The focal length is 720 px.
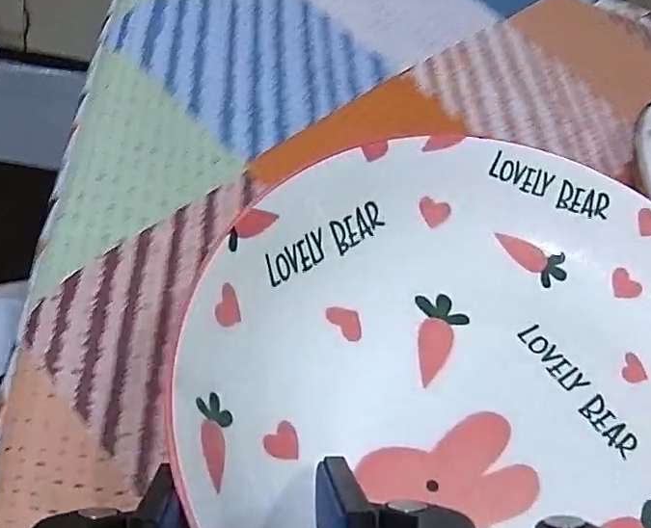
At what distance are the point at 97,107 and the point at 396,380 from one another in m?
0.198

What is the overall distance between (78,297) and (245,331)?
0.347 feet

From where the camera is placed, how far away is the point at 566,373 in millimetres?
206

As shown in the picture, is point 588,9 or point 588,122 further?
point 588,9

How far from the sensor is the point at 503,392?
198mm

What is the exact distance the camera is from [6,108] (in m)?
1.265

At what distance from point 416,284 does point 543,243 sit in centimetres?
5.0

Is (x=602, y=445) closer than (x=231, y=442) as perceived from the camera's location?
No

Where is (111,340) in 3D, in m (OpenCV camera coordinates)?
(-0.075, 0.026, 0.244)

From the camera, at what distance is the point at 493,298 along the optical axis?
21.4 centimetres

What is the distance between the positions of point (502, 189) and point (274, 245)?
83 mm

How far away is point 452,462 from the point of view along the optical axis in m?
0.181

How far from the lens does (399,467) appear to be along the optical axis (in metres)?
0.175

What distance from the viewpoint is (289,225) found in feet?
0.619

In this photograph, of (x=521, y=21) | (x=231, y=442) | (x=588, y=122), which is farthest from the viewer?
(x=521, y=21)

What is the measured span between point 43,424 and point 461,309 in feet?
0.450

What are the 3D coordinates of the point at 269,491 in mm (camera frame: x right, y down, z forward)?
(-12, 50, 152)

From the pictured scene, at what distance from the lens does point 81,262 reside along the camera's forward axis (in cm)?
25.8

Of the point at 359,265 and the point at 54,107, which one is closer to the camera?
the point at 359,265

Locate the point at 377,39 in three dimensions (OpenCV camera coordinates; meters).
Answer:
(0.031, -0.128, 0.398)

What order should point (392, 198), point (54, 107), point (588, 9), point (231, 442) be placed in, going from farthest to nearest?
point (54, 107) > point (588, 9) > point (392, 198) > point (231, 442)

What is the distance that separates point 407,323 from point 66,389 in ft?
0.378

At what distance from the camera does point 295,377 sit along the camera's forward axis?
176mm
